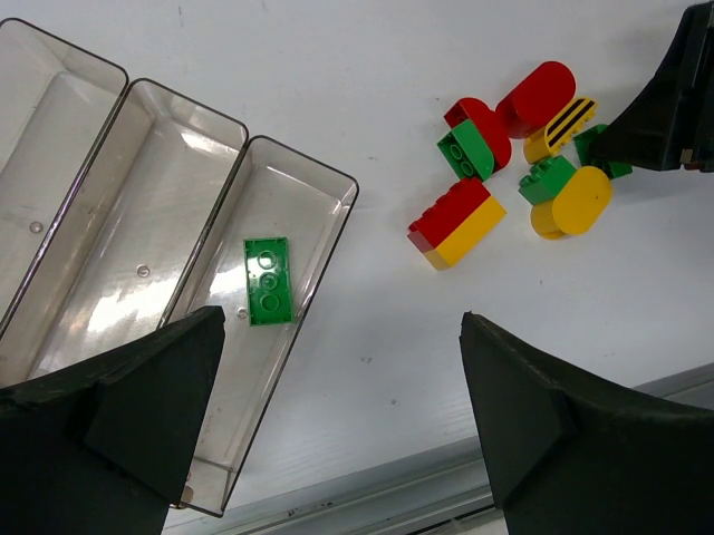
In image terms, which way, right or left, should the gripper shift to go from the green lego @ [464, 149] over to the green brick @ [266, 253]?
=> left
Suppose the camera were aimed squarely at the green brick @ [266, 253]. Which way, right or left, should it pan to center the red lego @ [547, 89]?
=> right
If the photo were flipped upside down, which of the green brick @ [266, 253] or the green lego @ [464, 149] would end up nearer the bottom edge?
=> the green lego
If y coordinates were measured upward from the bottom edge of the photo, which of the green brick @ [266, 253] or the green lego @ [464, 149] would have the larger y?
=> the green lego
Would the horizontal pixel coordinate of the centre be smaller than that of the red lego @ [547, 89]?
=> yes
